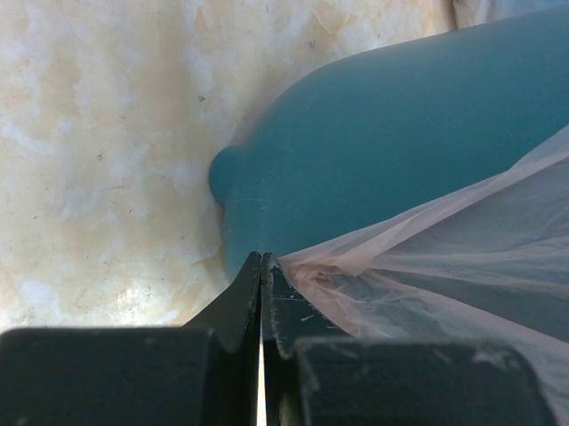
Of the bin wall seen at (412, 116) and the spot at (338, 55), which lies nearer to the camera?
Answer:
bin wall seen at (412, 116)
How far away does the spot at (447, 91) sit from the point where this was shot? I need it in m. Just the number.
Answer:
0.13
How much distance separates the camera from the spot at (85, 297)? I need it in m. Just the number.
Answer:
0.18
